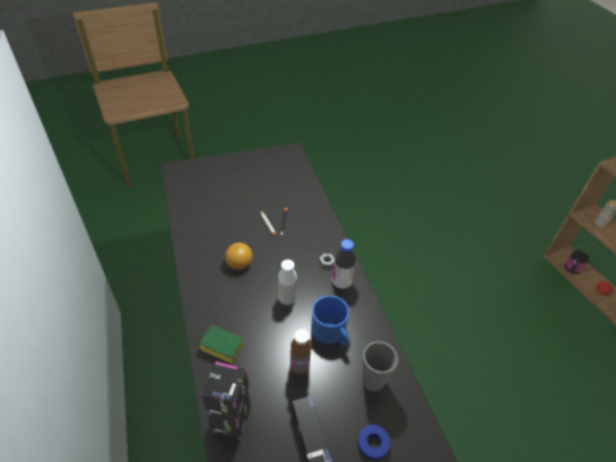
How far does the camera sit from the box at column 227, row 399? Use m. Return JSON.
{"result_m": 0.92}
How far away does the spot at pixel column 424, row 368 sit from the point where this was shot? Use m. Return JSON.
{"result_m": 2.07}
How far is the spot at pixel column 231, row 357 from me, looking through this camera? Use m. Return JSON.
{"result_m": 1.15}
